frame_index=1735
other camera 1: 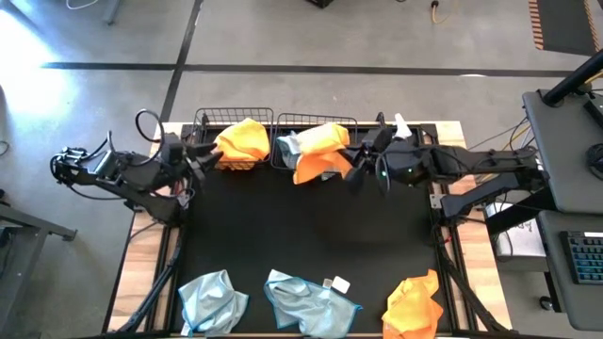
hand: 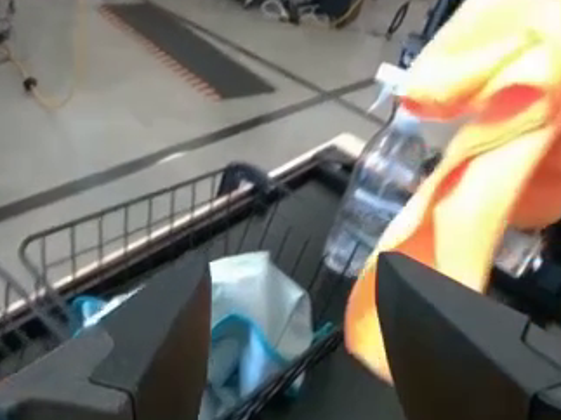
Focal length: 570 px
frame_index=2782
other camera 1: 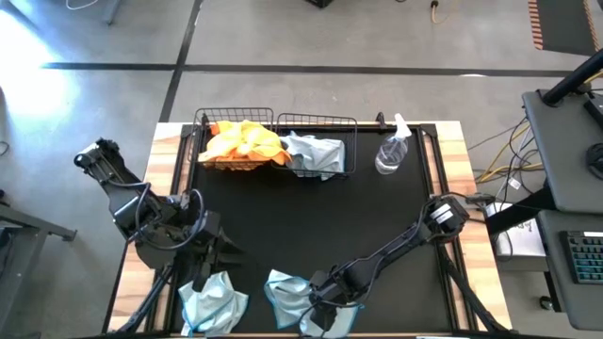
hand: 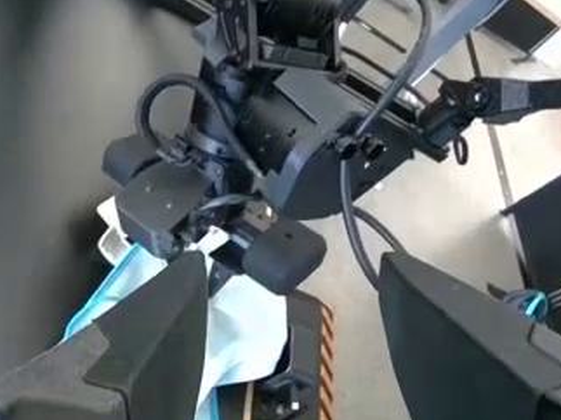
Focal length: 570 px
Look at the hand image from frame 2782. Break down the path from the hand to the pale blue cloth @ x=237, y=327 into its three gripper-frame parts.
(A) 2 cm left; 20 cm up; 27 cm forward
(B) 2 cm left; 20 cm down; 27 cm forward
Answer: (B) 2 cm left; 20 cm down; 27 cm forward
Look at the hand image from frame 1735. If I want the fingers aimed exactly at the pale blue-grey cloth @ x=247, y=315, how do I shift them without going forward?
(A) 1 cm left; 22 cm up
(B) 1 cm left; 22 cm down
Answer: (B) 1 cm left; 22 cm down
